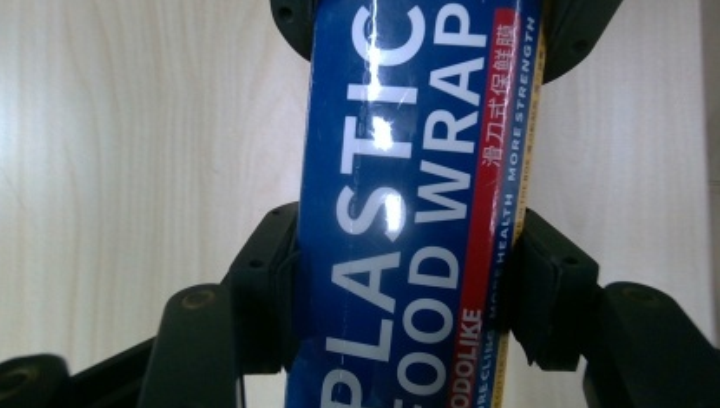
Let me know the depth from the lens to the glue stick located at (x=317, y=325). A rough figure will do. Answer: No glue stick in view
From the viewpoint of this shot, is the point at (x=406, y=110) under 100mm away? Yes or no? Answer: Yes
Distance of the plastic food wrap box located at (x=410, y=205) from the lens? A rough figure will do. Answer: 65mm
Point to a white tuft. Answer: Not found
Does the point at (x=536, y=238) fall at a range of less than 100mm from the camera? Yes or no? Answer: Yes
